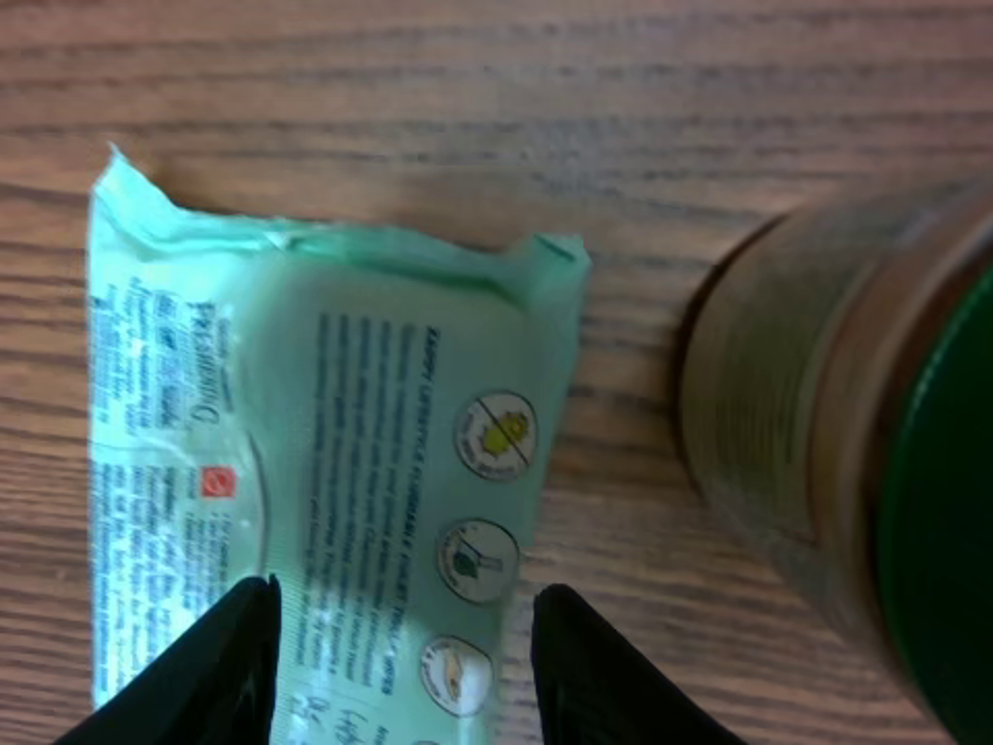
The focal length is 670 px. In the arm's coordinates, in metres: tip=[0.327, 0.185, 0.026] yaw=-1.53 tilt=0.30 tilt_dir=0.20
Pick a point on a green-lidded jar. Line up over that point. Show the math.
Green-lidded jar: at (880, 379)
Spot straight below the gripper: (414, 587)
Gap right in the image ~ 0.045 m
Gap up in the image ~ 0.038 m
Image right, in the arm's axes = (cos(yaw), sin(yaw)) = (cos(-1.53), sin(-1.53)) = (0.041, -0.999)
Image up, in the arm's axes = (-sin(yaw), cos(yaw)) = (0.999, 0.041)
Move = gap right * image right + gap up * image up = 0.045 * (0.041, -0.999) + 0.038 * (0.999, 0.041) = (0.040, -0.043) m
Goal = tip + move = (0.327, 0.185) + (0.040, -0.043) = (0.367, 0.142) m
Length of the move = sqrt(0.040**2 + (-0.043)**2) = 0.059 m
Lined up before moving (within 0.02 m)? 0.059 >= 0.02, so no
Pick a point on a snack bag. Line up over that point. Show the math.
Snack bag: at (379, 456)
Spot straight below the gripper: (414, 587)
Gap right in the image ~ -0.005 m
Gap up in the image ~ 0.021 m
Image right, in the arm's axes = (cos(yaw), sin(yaw)) = (cos(-1.53), sin(-1.53)) = (0.041, -0.999)
Image up, in the arm's axes = (-sin(yaw), cos(yaw)) = (0.999, 0.041)
Move = gap right * image right + gap up * image up = -0.005 * (0.041, -0.999) + 0.021 * (0.999, 0.041) = (0.021, 0.006) m
Goal = tip + move = (0.327, 0.185) + (0.021, 0.006) = (0.348, 0.191) m
Length of the move = sqrt(0.021**2 + 0.006**2) = 0.022 m
Lined up before moving (within 0.02 m)? 0.022 >= 0.02, so no
